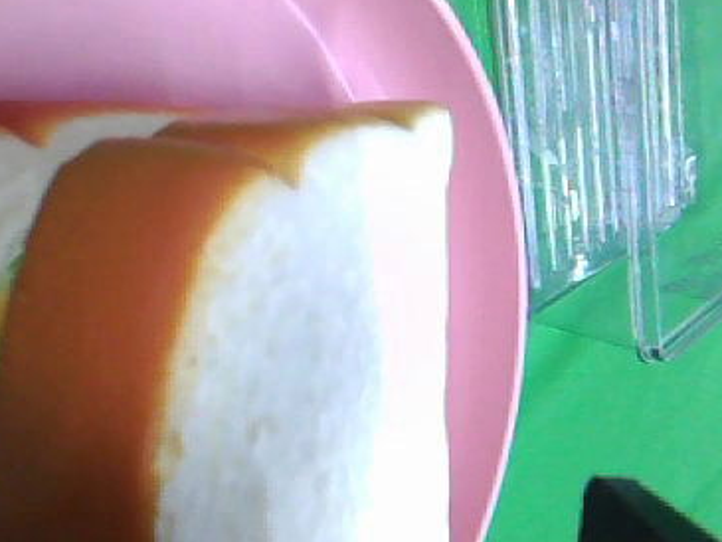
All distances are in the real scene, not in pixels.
1. How far are point x=572, y=523 and point x=699, y=428 from each other?
approx. 0.112 m
2. Say the depth of point x=572, y=523.
approx. 0.374 m
3. Find the distance between point x=339, y=465 and the camera.
approx. 0.125 m
4. Which of these is closer to the viewer: point x=240, y=277 or point x=699, y=428?
point x=240, y=277
